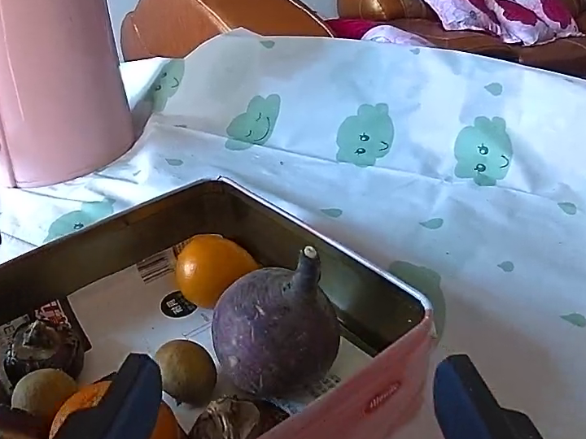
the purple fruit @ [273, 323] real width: 5 centimetres
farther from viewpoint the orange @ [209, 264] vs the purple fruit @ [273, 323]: the orange
